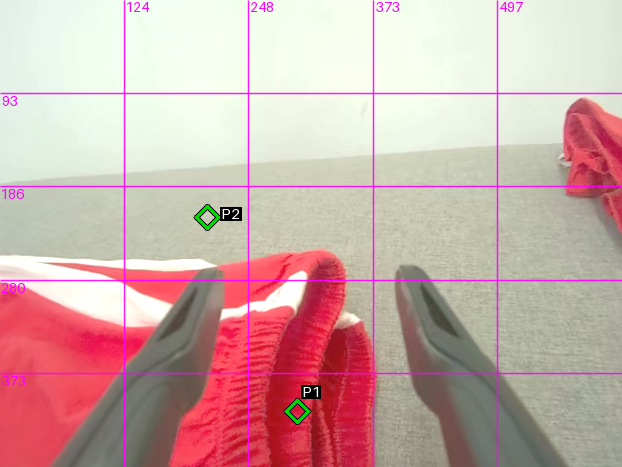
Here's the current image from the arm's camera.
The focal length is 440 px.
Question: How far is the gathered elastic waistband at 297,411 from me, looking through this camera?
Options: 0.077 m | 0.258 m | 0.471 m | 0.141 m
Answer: 0.141 m

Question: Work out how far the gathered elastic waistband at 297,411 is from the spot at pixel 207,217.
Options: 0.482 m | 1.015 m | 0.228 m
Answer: 0.228 m

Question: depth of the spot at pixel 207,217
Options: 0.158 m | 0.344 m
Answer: 0.344 m

